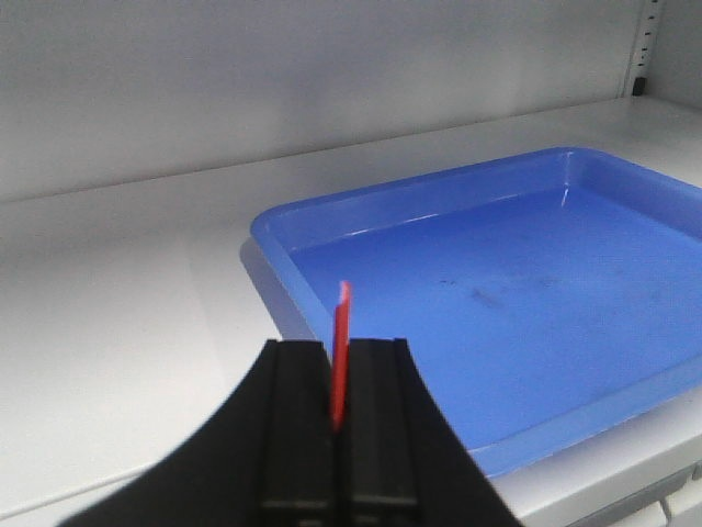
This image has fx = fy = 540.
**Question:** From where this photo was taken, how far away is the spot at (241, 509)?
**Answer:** I'd estimate 6.6 cm.

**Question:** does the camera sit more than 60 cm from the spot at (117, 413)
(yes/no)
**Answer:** no

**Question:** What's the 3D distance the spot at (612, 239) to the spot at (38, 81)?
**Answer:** It's about 49.0 cm.

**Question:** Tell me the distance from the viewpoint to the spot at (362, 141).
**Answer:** Depth: 63.2 cm.

